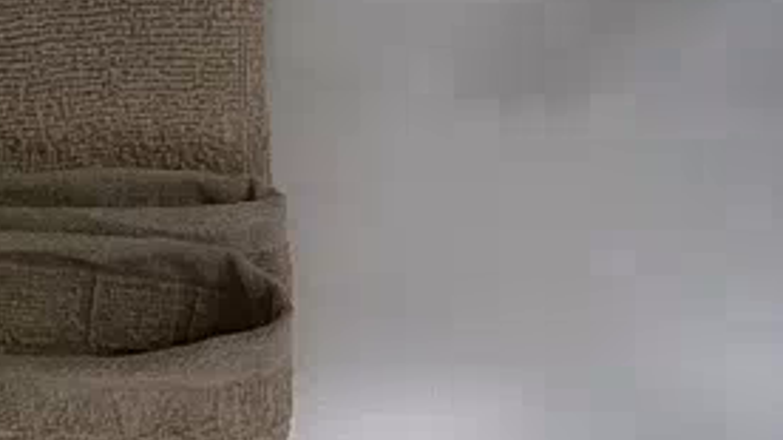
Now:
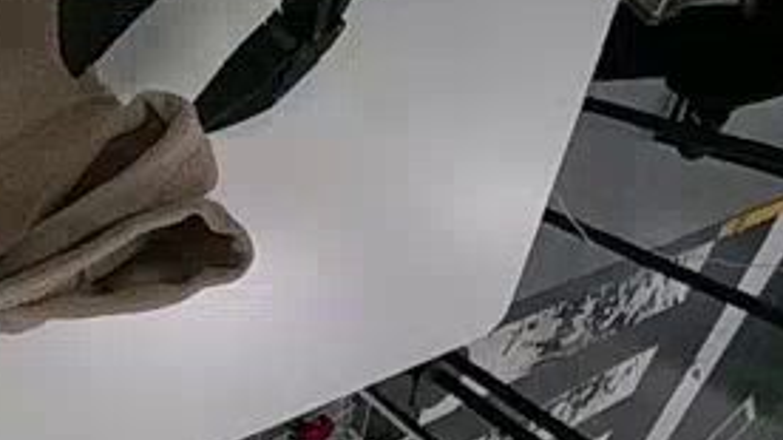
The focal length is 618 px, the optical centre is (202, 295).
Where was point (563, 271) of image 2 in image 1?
out of view
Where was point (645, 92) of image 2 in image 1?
out of view
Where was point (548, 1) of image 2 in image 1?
out of view
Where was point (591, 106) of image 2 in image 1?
out of view
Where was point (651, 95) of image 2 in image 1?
out of view
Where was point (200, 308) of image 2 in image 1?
out of view
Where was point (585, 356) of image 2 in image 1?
out of view
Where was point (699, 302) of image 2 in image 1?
out of view
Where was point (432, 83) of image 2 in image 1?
out of view
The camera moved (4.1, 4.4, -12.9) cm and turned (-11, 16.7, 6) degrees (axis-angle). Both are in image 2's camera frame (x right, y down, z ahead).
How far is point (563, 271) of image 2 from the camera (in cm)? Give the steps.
In image 1: out of view, so can't triangulate
Estimated depth ≈ 269.0 cm
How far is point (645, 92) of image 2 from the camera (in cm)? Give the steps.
In image 1: out of view, so can't triangulate
Estimated depth ≈ 232.8 cm
